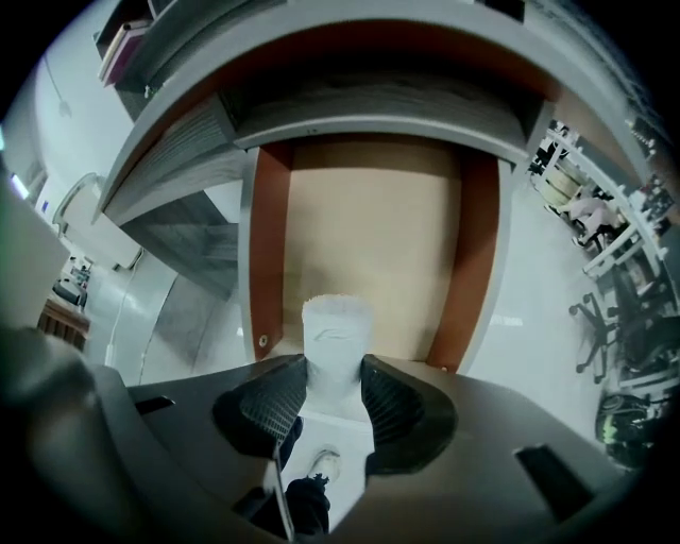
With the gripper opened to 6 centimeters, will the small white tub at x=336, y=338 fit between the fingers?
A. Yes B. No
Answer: A
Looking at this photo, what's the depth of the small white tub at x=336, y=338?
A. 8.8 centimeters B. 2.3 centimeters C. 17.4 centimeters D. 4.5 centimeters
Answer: A
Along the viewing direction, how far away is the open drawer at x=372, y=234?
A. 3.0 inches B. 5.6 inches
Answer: B
